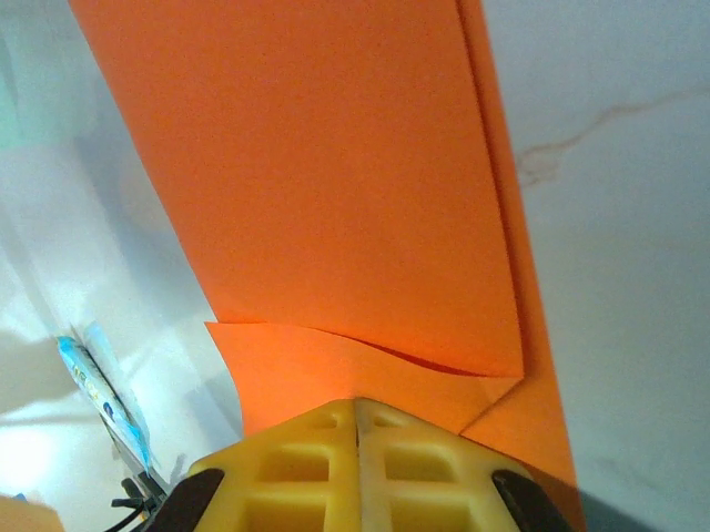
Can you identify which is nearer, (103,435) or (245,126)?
(245,126)

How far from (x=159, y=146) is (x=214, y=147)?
3.0 cm

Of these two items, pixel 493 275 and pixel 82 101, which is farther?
pixel 82 101

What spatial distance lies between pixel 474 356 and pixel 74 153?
7.72 inches

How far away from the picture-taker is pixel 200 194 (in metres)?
0.108

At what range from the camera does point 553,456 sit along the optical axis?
6.1 centimetres

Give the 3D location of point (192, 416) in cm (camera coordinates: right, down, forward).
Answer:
(-8.4, 7.8, 22.6)

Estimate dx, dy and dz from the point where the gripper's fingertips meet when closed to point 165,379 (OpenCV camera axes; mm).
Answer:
(-103, 28, 142)

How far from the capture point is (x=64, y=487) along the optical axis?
0.647 m

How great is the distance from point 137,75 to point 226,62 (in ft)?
0.140

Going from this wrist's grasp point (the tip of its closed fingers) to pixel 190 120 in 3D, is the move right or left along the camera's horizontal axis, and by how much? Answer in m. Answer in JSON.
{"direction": "left", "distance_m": 0.037}

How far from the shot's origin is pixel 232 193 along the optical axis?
96 millimetres

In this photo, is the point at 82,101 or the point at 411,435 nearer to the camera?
the point at 411,435

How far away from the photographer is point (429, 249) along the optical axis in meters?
0.062

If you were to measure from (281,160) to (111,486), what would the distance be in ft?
2.658

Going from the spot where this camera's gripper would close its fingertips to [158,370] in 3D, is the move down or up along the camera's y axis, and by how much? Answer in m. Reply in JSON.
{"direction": "down", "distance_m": 0.024}

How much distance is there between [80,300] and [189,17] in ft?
1.101

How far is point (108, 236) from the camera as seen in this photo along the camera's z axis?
0.202 meters

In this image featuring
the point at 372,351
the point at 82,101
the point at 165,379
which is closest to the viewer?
the point at 372,351

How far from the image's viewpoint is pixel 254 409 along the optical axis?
138mm

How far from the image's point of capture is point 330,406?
0.085 m

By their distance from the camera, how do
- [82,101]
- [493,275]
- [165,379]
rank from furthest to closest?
[165,379]
[82,101]
[493,275]

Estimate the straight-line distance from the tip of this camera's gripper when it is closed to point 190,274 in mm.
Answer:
81

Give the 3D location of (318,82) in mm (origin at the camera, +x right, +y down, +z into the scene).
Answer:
(-5, -27, 65)

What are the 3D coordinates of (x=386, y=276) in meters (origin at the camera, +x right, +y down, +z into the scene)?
(0.006, 0.002, 0.071)

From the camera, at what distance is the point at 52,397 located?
2.078 feet

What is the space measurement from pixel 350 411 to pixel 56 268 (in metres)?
0.395
